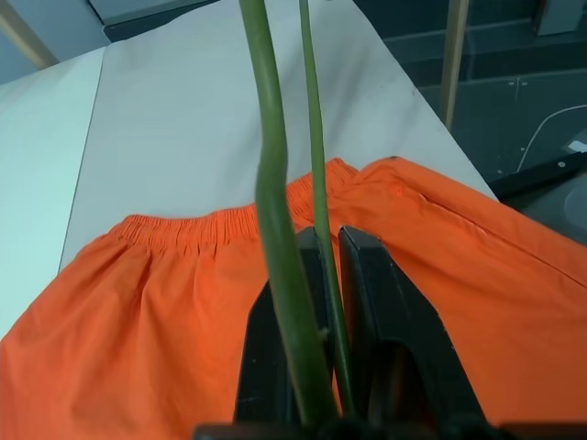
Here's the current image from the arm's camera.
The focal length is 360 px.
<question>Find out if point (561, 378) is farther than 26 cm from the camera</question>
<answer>No</answer>
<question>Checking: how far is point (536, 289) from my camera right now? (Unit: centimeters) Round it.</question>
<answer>Roughly 20 cm.</answer>
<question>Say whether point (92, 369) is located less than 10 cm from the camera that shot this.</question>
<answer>No</answer>
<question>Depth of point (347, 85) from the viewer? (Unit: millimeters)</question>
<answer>Point (347, 85) sits about 383 mm away.</answer>
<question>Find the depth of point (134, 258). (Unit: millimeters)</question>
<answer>Estimated at 286 mm.</answer>
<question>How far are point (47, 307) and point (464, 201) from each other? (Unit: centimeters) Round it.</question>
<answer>My estimate is 29 cm.</answer>
